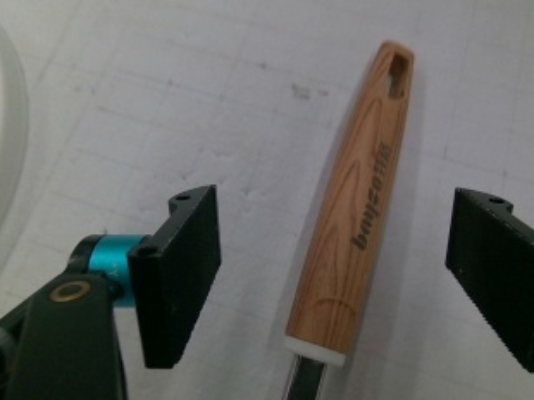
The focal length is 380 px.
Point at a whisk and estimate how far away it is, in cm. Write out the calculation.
Pixel: (359, 200)
Opposite edges: (317, 214), (380, 231)
Size in pixels = √((380 − 317)² + (231 − 214)²) = 65 px
True size ≈ 2.2 cm
Distance from the camera = focal length × true size ÷ size in pixels = 380 × 2.2 ÷ 65 = 12.9 cm
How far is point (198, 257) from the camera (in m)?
0.090
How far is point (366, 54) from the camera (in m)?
0.164
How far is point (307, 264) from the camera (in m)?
0.119
